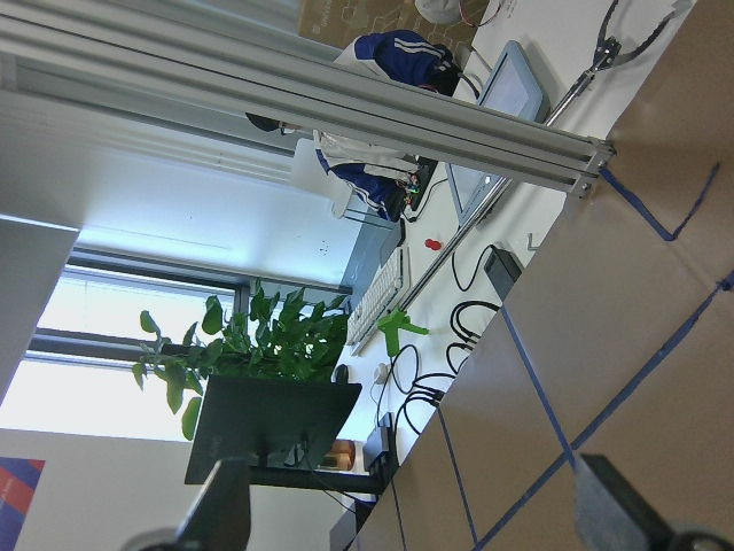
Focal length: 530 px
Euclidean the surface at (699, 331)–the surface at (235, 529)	46cm.
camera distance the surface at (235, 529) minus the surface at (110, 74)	-34cm.
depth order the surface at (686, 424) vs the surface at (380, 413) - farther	The surface at (380, 413).
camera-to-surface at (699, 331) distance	46cm.
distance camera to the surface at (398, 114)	53cm.
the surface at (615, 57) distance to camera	72cm.
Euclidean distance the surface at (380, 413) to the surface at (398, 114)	97cm.
